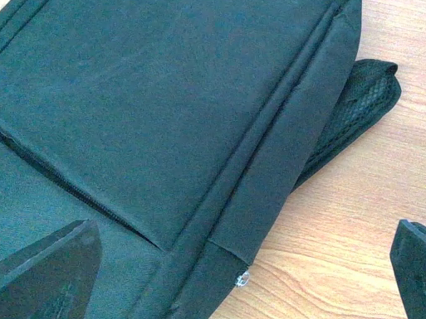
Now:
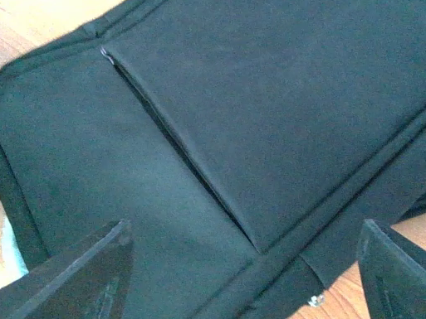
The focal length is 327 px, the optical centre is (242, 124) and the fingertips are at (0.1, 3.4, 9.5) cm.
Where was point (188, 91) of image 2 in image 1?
[50, 115]
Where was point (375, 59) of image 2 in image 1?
[231, 34]
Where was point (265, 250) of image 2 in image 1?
[170, 247]
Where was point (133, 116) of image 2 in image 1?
out of view
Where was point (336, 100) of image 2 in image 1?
[203, 81]
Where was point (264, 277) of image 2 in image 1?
[177, 275]
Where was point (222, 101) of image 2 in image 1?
[89, 113]
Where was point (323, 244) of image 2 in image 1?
[228, 221]
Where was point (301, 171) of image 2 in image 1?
[185, 157]
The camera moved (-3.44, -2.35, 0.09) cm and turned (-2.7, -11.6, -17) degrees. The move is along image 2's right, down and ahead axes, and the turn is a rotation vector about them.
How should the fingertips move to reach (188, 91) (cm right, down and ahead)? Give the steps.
In image 1: (50, 115)
Lens distortion: small
With the camera's turn undone = (50, 115) rotated by (2.7, 11.6, 17) degrees = (141, 59)
Disparity in x = 141 - 188 = -47 px
Pixels from centre = 141 - 242 = -101 px
Depth = (focal length × move right - pixels from centre × move ahead) / disparity = (327 × (-3.44) - (-101) × 0.09) / (-47) = (-1124.88 - (-9.09)) / (-47) = -1115.79 / (-47) = 23.7 cm
Right of the camera = (x - centre x) × depth / focal length = (188 - 242) × 23.7 / 327 = -3.9 cm
Down from the camera = (y - centre y) × depth / focal length = (91 - 124) × 23.7 / 327 = -2.4 cm
Offset = (right, down, depth) - fingertips = (-3.9, -2.4, 23.7) - (0.1, 3.4, 9.5) = (-4.0, -5.8, 14.2) cm
Between the fingers? no
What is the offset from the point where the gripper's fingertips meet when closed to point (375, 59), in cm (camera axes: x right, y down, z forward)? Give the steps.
In image 1: (231, 34)
Lens distortion: small
With the camera's turn undone = (231, 34) rotated by (2.7, 11.6, 17) degrees = (327, 26)
Disparity in x = 327 - 375 = -48 px
Pixels from centre = 327 - 242 = 85 px
Depth = (focal length × move right - pixels from centre × move ahead) / disparity = (327 × (-3.44) - 85 × 0.09) / (-48) = (-1124.88 - 7.65) / (-48) = -1132.53 / (-48) = 23.6 cm
Right of the camera = (x - centre x) × depth / focal length = (375 - 242) × 23.6 / 327 = 9.6 cm
Down from the camera = (y - centre y) × depth / focal length = (59 - 124) × 23.6 / 327 = -4.7 cm
Offset = (right, down, depth) - fingertips = (9.6, -4.7, 23.6) - (0.1, 3.4, 9.5) = (9.5, -8.1, 14.1) cm
Between the fingers? no
